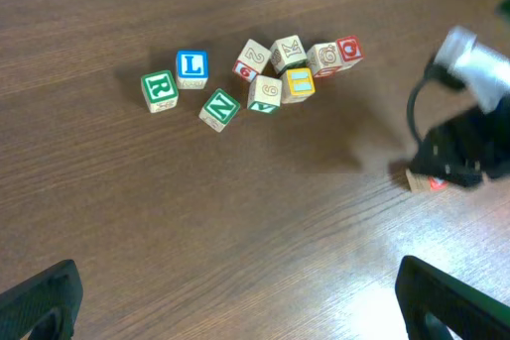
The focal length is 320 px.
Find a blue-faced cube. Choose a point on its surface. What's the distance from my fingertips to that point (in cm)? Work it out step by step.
Where the fingertips would meet: at (237, 276), depth ≈ 9.5 cm
Blue-faced cube: at (192, 68), depth ≈ 33.2 cm
Forward = object depth - fingertip depth = 33.2 - 9.5 = 23.7 cm
Right of the fingertips ≈ -4.8 cm
Down from the fingertips ≈ -13.0 cm
Distance = sqrt(forward^2 + right^2 + down^2) = sqrt(23.7^2 + (-4.8)^2 + (-13.0)^2) = 27.5 cm
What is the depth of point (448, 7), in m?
0.488
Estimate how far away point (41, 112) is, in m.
0.317
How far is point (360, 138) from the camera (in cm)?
40.8
